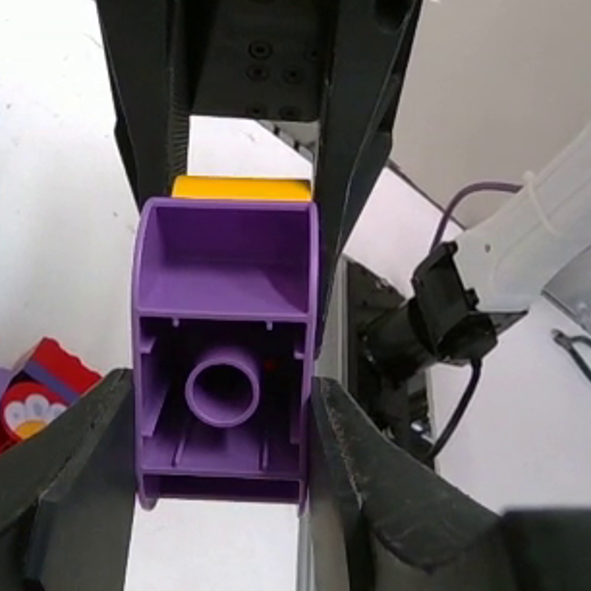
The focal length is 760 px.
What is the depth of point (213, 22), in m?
0.192
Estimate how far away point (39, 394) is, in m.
0.418
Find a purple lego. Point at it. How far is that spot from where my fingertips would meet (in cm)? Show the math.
Where the fingertips would meet: at (222, 392), depth ~ 14.9 cm
Purple lego: at (223, 279), depth ~ 14.2 cm
Ahead = object depth - fingertip depth = 14.2 - 14.9 = -0.7 cm
Right of the fingertips ~ 0.0 cm
Down from the fingertips ~ -2.2 cm
Straight-line distance = sqrt(ahead**2 + right**2 + down**2) = sqrt((-0.7)**2 + 0.0**2 + (-2.2)**2) = 2.3 cm
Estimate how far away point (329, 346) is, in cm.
67.0
